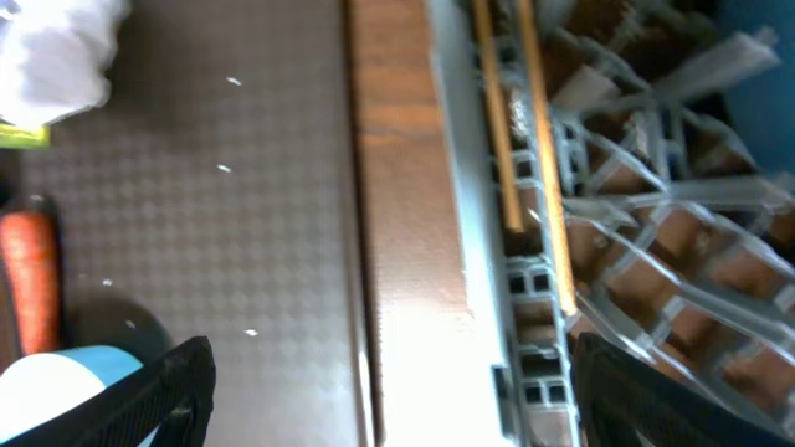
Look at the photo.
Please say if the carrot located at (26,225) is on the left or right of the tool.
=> Left.
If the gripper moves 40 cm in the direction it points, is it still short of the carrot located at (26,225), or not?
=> No.
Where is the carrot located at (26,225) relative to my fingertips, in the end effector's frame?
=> Left by 27.9 cm, then down by 5.7 cm, then forward by 20.0 cm.
